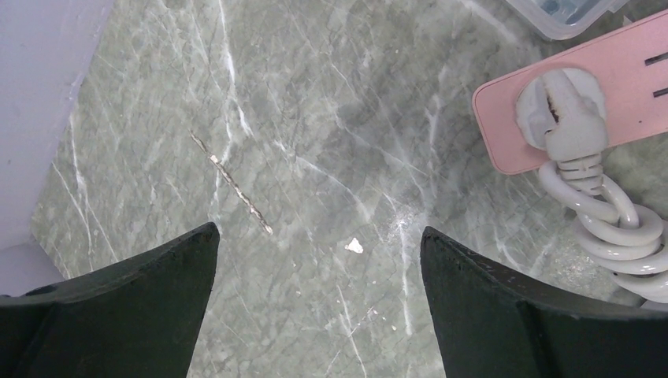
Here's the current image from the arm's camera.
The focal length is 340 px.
**Please verify whether the lens is less than 0.3m from pixel (606, 154).**
Yes

**How far off is pixel (248, 35) from whoever took this picture? Give it in meters. Digits only.**
0.227

**Determine whether pixel (306, 95) is positioned at a distance of less than 0.3m from the camera.**
Yes

**At what distance from the camera does pixel (585, 197) appear? Give it in meters. Digits only.**
0.129

**Which of these is closer to the viewer: pixel (48, 109) or pixel (551, 63)?**
pixel (551, 63)

